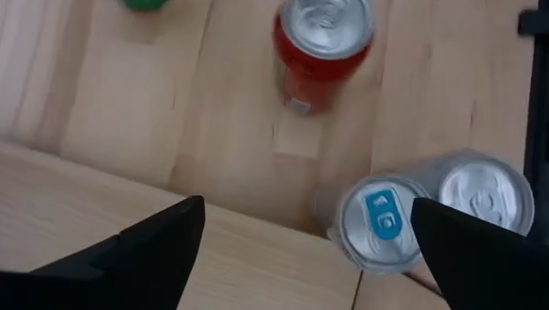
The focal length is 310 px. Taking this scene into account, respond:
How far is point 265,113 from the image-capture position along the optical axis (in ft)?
0.976

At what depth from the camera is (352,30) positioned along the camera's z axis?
0.589 feet

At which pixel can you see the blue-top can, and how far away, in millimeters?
[381,222], 154 millimeters

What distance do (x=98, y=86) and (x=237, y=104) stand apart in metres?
0.138

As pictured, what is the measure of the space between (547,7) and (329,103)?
25.6 centimetres

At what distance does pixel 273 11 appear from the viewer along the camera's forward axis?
310 millimetres

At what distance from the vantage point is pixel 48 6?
0.314m

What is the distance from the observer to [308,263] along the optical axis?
0.785 ft

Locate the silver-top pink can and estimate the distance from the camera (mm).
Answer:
(484, 192), 169 mm

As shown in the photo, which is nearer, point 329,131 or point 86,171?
point 86,171

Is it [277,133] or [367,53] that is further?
[277,133]

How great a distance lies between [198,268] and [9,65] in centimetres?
27.6

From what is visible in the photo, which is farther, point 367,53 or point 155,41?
point 155,41

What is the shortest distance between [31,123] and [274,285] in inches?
10.89

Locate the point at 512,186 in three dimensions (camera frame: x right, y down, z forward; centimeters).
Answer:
(13.8, 1.8, 17.0)

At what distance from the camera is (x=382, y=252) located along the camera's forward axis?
0.505 ft

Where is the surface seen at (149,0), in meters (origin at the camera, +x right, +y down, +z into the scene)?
(-0.118, -0.146, 0.292)

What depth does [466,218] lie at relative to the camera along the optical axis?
3.30 inches

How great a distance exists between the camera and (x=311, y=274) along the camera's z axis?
0.238 m
